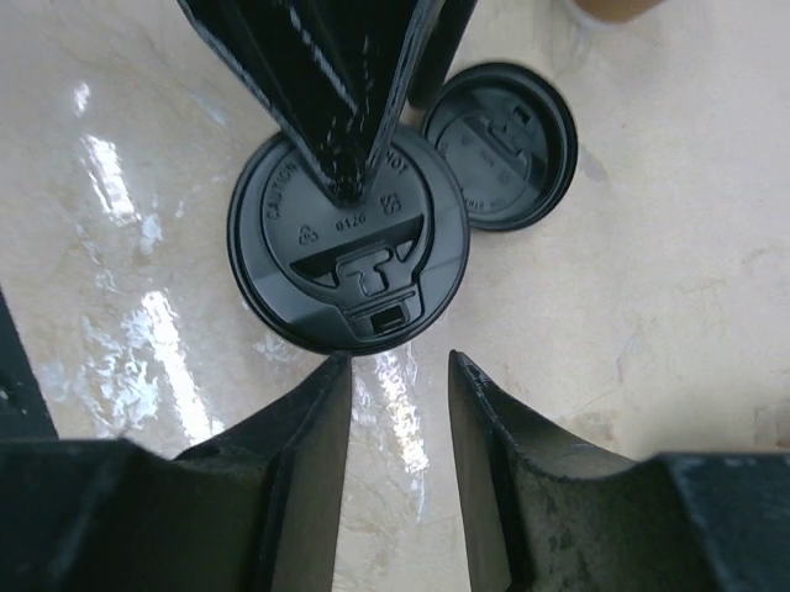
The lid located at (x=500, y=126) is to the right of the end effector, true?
Yep
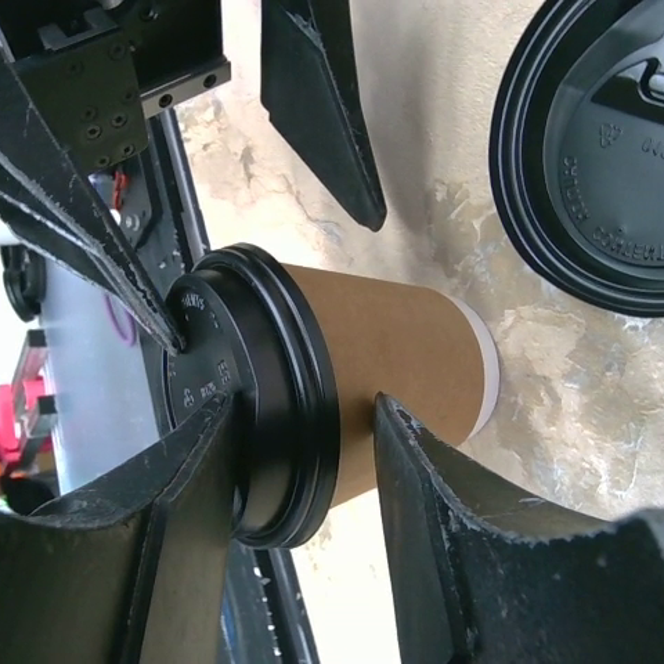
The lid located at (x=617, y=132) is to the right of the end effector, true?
Yep
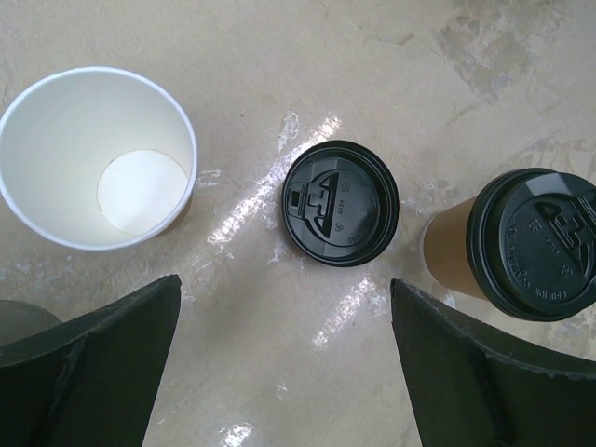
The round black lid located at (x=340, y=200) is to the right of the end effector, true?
Yep
